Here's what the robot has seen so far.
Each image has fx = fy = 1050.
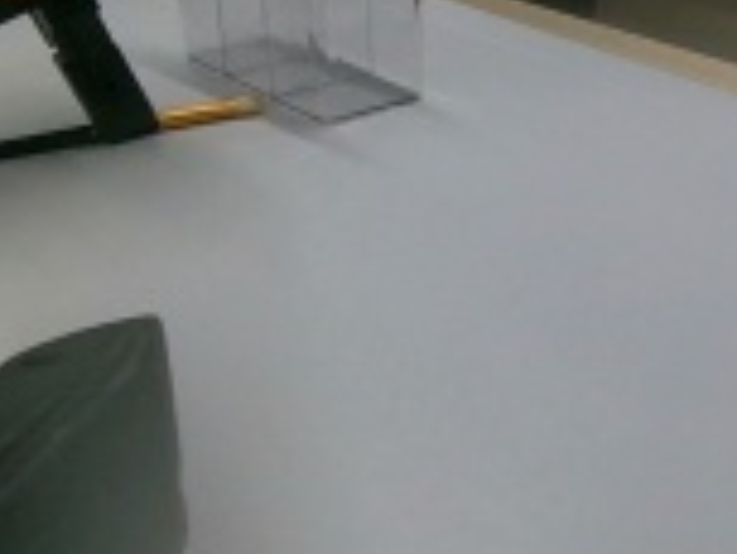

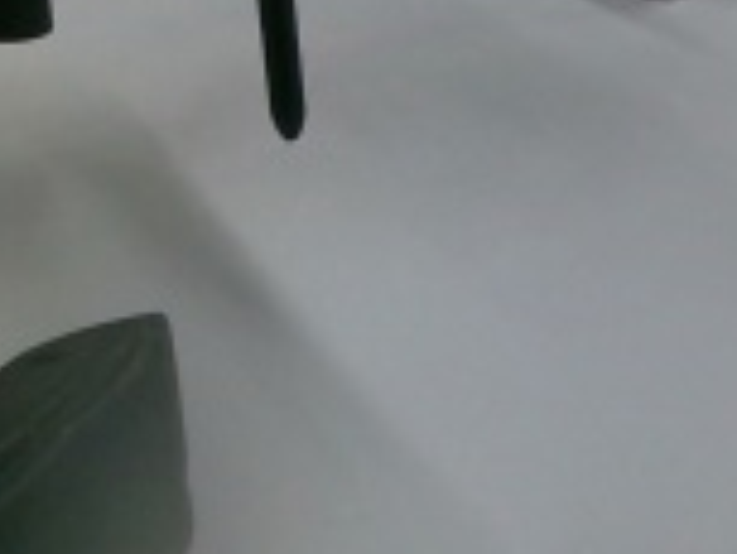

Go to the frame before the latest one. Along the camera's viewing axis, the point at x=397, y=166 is 44.9 cm out.
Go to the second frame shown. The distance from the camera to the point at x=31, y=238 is 33.4 cm.
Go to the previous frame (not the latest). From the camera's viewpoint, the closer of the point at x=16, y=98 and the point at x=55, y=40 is the point at x=55, y=40.
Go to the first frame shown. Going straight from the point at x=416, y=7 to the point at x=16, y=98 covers 19.4 cm.
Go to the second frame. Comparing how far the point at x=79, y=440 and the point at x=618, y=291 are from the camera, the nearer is the point at x=79, y=440.
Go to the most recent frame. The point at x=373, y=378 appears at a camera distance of 25.1 cm.
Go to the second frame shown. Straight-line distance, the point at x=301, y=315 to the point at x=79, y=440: 20.3 cm.
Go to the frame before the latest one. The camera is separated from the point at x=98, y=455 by 7.8 cm.
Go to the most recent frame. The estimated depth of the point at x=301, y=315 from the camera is 27.7 cm.
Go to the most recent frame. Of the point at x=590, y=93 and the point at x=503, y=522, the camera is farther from the point at x=590, y=93.
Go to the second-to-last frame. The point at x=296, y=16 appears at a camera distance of 47.7 cm.
